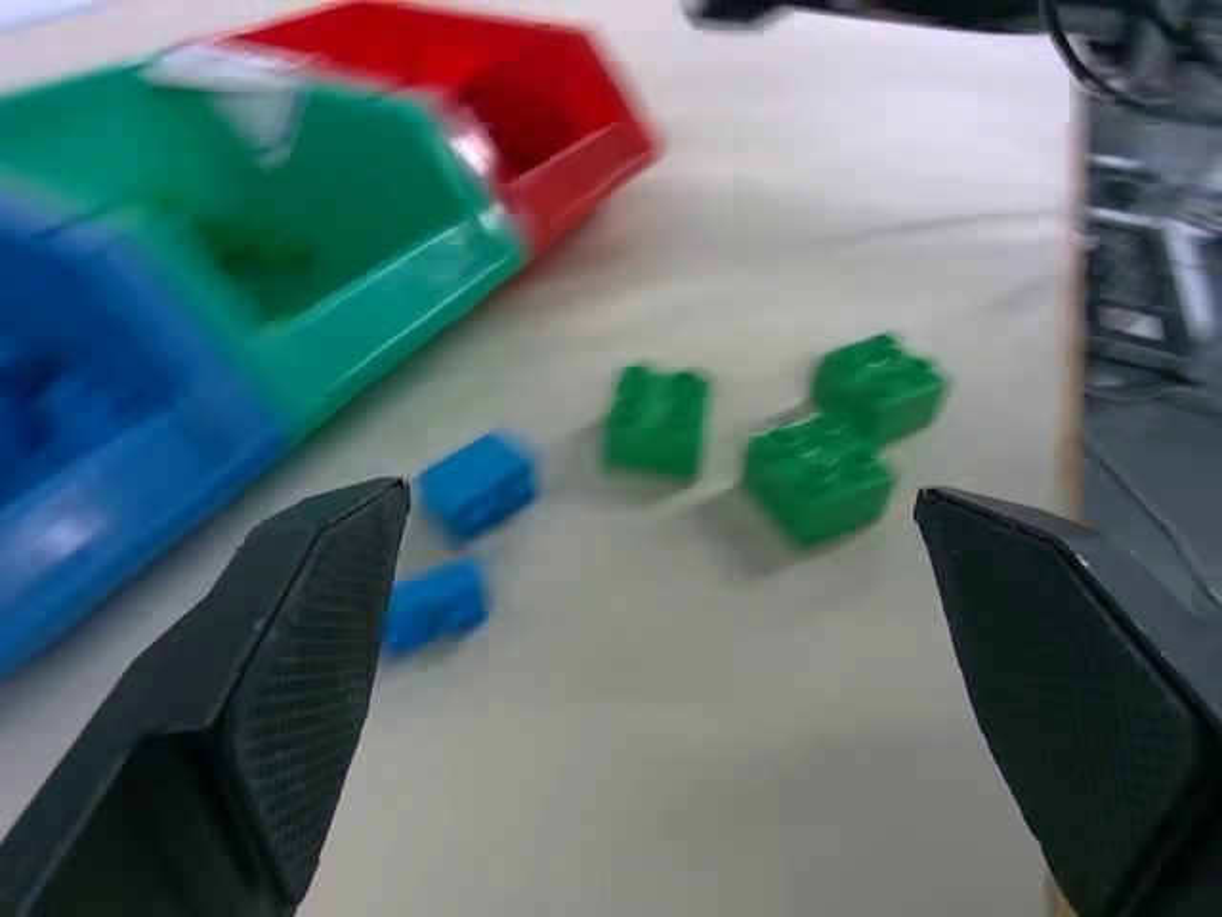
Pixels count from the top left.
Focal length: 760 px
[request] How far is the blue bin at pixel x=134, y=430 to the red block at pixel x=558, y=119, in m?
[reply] 0.26 m.
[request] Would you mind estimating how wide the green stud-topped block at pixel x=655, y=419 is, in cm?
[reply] 3 cm.
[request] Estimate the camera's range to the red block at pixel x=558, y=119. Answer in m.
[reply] 0.36 m.
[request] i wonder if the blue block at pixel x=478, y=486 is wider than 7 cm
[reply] Nope.
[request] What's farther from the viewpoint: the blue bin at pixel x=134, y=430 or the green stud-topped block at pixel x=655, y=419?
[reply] The green stud-topped block.
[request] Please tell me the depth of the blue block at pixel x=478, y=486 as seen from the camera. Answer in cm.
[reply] 22 cm.
